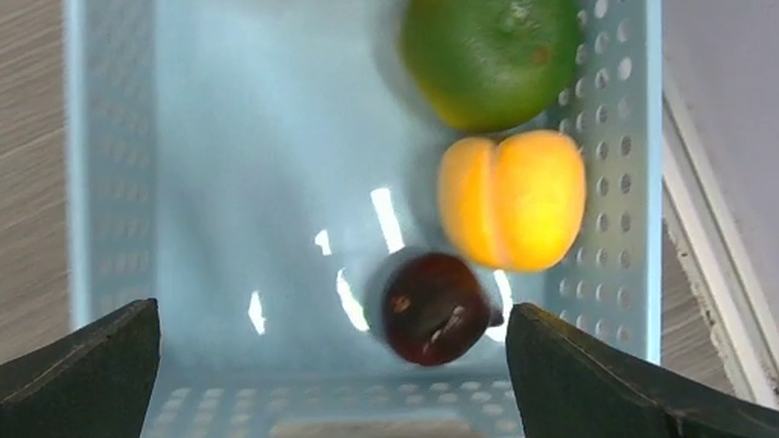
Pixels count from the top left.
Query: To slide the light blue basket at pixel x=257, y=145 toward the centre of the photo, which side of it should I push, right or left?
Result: Left
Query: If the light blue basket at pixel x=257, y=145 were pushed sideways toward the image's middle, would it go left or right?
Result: Right
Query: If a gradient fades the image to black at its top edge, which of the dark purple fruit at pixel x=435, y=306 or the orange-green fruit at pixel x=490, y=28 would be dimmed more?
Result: The orange-green fruit
